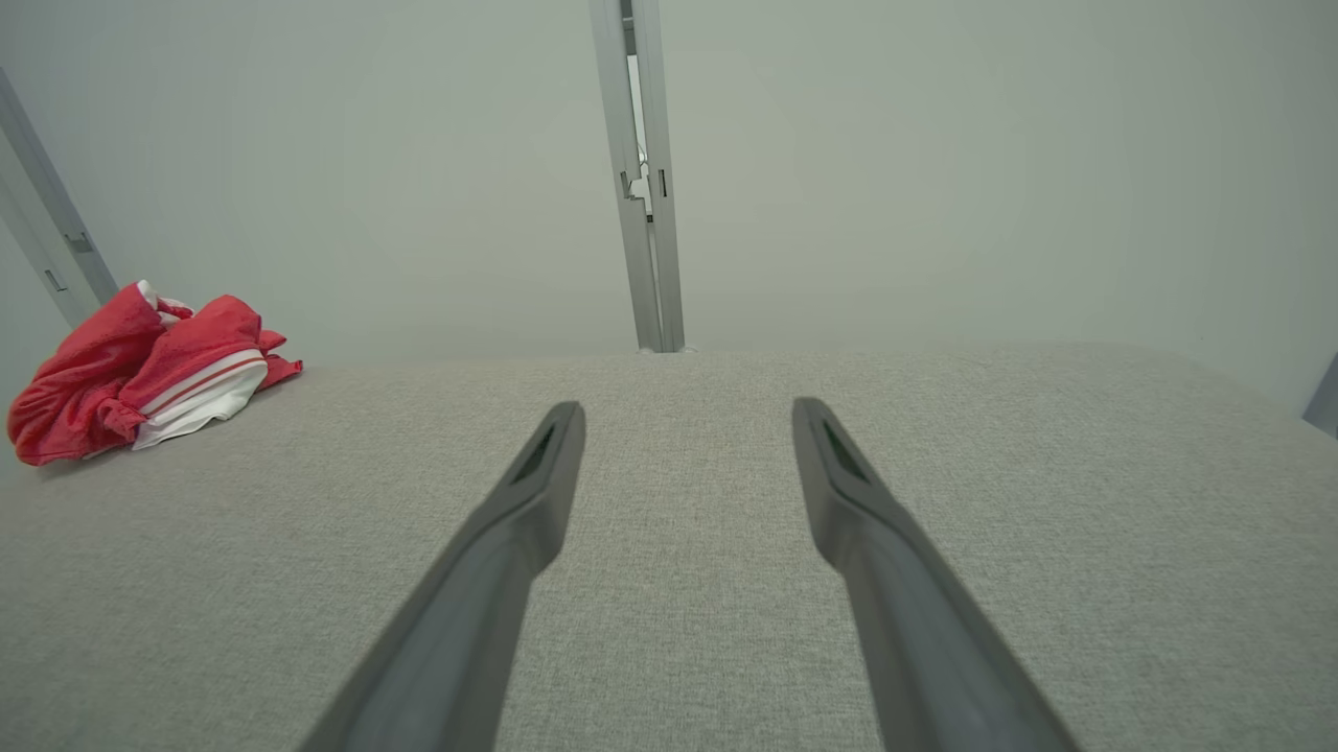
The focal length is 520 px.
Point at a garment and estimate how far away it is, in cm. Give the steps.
Location: (160, 367)
Edge pixels: (115, 296), (169, 436)
Span in pixels = √((169 - 115)² + (436 - 296)²) = 150 px
Real span ≈ 12.4 cm
Depth = focal length · real span / span in pixels = 520 · 12.4 / 150 = 43.0 cm
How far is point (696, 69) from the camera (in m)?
0.631
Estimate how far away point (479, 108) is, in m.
0.686
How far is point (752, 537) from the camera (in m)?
0.266
